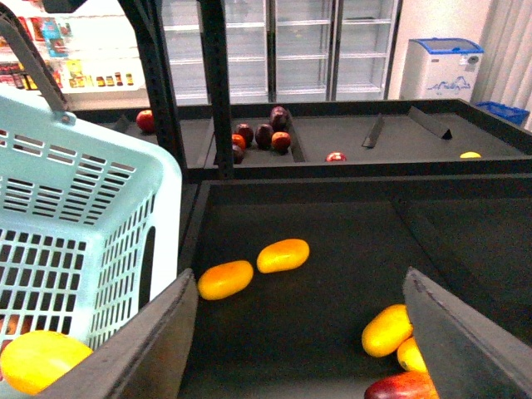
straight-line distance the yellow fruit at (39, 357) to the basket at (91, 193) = 0.184 m
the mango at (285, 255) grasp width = 0.063 m
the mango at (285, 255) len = 0.116 m
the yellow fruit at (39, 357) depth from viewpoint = 0.326 m
